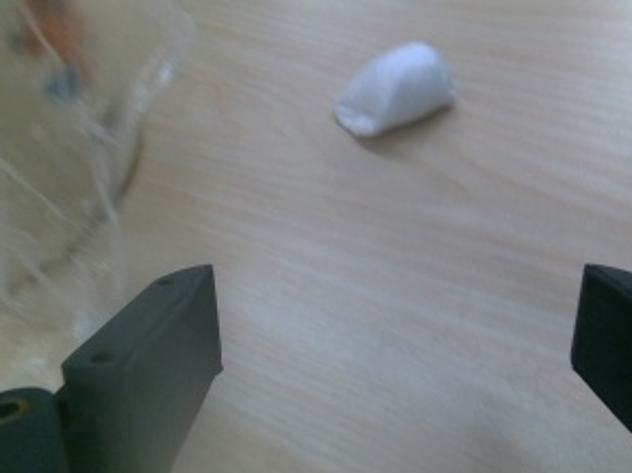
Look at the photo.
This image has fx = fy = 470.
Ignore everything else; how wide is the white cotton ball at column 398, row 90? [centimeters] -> 2.7 centimeters, roughly.
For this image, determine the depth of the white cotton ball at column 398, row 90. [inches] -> About 7.0 inches from the camera.
